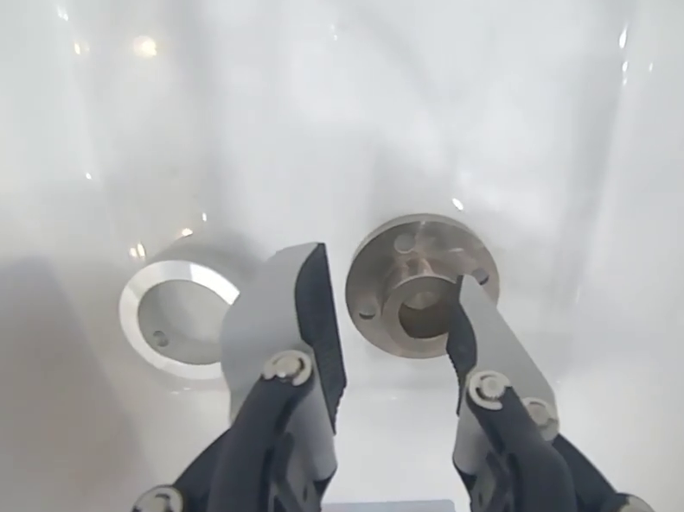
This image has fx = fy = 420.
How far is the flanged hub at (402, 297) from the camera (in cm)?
14.2
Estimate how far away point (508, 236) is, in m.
0.146
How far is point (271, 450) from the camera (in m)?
0.077
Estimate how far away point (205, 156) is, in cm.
13.4
